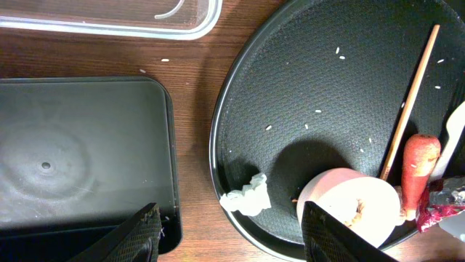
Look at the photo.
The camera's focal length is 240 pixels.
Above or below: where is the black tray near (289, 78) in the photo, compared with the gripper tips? above
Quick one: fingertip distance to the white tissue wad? around 16.9 cm
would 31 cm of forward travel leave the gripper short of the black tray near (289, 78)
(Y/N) N
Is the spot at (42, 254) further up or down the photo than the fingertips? down
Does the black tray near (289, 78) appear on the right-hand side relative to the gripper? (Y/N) Y
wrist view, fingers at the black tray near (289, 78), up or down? up
